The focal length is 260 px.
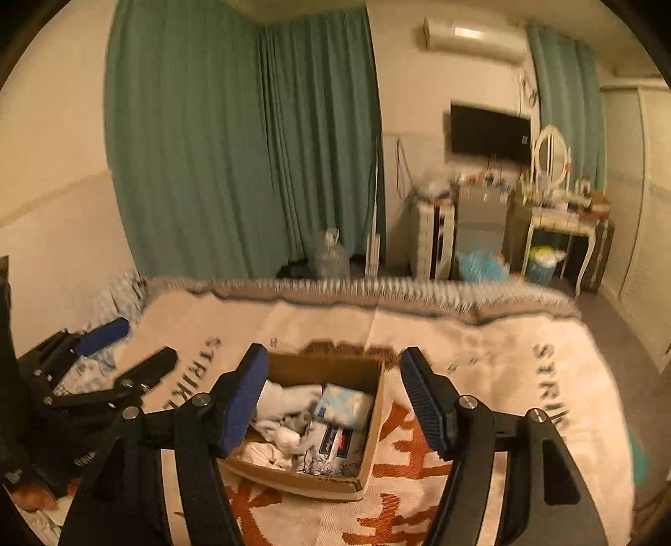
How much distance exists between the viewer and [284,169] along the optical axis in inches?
81.60

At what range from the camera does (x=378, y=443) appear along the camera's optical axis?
0.337m

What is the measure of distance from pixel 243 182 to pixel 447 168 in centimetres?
155.3

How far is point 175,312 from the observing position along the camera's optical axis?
0.624 m

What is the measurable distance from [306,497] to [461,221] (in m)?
1.792

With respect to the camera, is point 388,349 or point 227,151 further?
point 227,151

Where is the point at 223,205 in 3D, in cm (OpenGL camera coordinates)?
(-68.9, 47.9, -145.5)

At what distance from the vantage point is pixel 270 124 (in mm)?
1859

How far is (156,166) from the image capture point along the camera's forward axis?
2.955 ft

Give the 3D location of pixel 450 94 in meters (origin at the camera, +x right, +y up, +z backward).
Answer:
(0.916, 1.488, -1.495)

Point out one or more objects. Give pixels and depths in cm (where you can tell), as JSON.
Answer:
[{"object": "water jug", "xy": [331, 256]}, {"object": "light blue packet", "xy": [344, 401], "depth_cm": 33.1}, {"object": "vanity table", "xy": [558, 219]}, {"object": "dark-printed pack", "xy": [336, 441], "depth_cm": 29.4}, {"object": "brown cardboard box", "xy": [373, 424], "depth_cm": 27.5}]

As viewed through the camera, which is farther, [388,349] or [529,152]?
[529,152]

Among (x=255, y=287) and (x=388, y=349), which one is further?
(x=255, y=287)

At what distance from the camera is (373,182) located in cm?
205.7

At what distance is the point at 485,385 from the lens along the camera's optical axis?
0.362 metres

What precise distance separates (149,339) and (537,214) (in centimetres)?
220.7

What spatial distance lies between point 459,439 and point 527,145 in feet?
7.809

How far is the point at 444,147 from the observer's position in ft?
5.664
